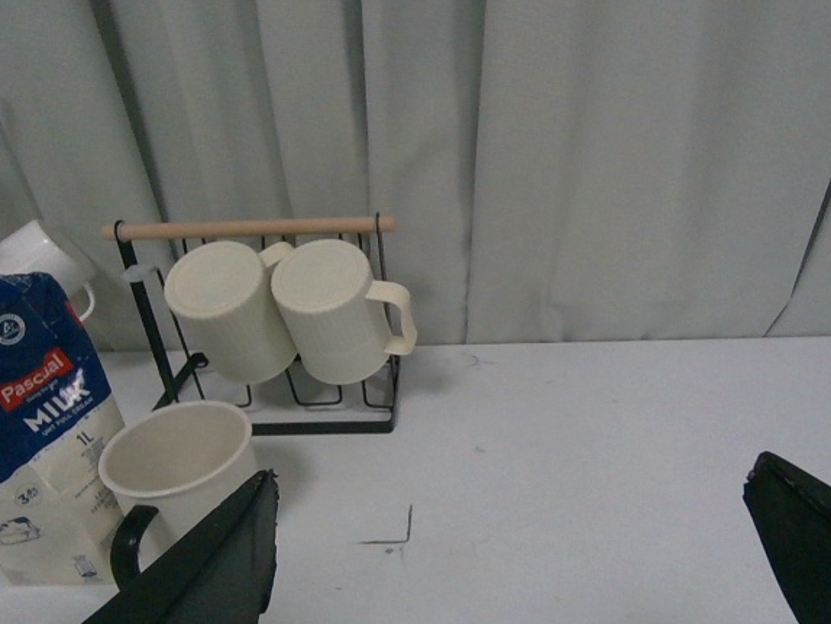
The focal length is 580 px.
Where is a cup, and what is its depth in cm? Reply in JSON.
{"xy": [181, 464], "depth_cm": 42.1}
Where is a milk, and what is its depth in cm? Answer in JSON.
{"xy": [41, 424], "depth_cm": 32.8}
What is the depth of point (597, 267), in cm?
56.9
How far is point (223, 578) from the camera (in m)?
0.079
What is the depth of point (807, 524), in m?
0.084
